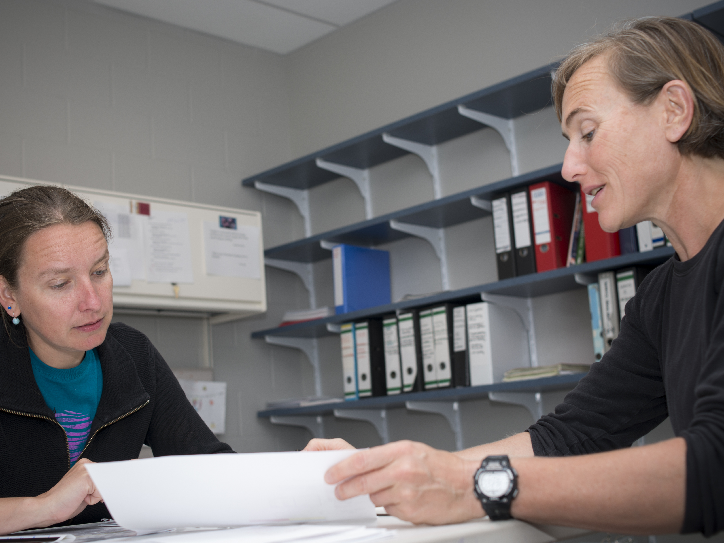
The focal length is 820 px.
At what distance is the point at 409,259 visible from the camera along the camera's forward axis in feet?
11.2

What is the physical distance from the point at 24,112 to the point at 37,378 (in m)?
1.89

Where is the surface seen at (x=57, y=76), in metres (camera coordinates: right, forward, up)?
(-1.22, 3.25, 0.78)

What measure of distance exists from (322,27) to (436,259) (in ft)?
4.20

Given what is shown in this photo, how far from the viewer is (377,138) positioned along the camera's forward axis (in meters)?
3.25

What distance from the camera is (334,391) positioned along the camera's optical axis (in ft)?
12.1

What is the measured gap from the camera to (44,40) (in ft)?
10.6

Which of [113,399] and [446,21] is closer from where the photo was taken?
[113,399]

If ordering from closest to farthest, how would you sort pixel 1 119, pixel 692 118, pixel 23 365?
1. pixel 692 118
2. pixel 23 365
3. pixel 1 119

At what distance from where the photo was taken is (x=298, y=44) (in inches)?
156

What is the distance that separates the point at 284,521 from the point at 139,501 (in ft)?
0.56

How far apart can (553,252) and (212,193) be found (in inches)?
65.6

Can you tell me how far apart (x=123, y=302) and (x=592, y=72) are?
2048 mm

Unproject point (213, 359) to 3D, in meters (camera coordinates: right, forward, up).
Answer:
(-0.63, 3.48, -0.37)

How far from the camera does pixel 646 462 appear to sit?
84 centimetres

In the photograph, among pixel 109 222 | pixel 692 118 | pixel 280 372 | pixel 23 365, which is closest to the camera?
pixel 692 118

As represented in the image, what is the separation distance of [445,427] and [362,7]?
6.07 ft

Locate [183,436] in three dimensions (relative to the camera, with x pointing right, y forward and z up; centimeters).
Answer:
(-37, 169, -34)

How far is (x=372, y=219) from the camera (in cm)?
319

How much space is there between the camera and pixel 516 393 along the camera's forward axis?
2.82 meters

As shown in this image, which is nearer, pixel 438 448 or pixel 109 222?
pixel 109 222

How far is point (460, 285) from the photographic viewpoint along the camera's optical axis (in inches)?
127

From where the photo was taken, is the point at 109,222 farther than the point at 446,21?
No
